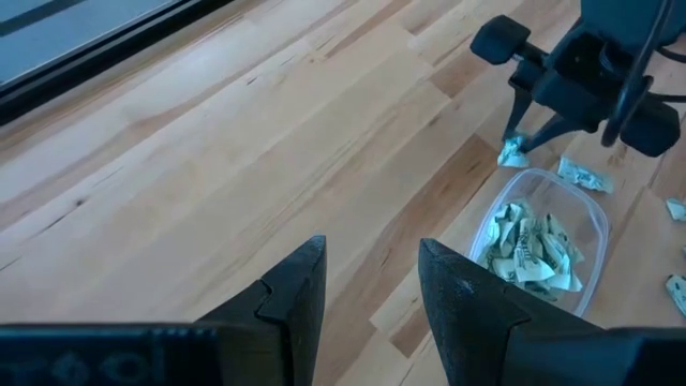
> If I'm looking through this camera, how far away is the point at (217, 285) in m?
Roughly 0.288 m.
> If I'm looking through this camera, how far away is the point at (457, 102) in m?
Roughly 0.400 m.
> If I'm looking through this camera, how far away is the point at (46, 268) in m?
Roughly 0.277 m.
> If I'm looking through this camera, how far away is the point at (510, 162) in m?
Roughly 0.370 m.
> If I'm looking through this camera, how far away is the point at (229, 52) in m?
Roughly 0.388 m.
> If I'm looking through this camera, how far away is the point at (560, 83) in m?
Roughly 0.266 m.
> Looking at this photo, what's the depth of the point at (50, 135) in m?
Looks like 0.322 m.
